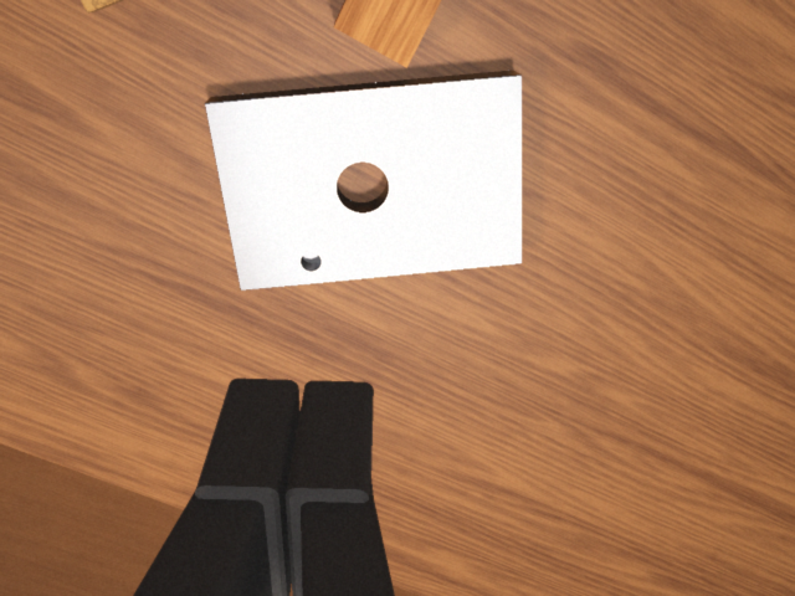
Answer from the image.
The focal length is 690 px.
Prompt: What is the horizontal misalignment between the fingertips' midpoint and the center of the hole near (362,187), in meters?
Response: 0.04 metres

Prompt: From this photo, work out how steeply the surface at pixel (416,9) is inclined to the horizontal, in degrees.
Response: 0 deg

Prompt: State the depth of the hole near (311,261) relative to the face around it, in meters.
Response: 0.01 metres

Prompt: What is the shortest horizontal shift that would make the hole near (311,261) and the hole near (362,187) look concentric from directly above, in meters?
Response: 0.05 metres

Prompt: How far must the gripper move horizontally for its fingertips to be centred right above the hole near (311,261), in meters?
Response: 0.07 metres

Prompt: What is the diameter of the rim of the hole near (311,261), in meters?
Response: 0.01 metres

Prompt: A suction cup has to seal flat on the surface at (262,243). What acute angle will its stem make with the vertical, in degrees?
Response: 0 deg

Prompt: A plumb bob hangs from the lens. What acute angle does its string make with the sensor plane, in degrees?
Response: 64 deg

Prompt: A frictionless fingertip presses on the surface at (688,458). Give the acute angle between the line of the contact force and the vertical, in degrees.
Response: 0 deg

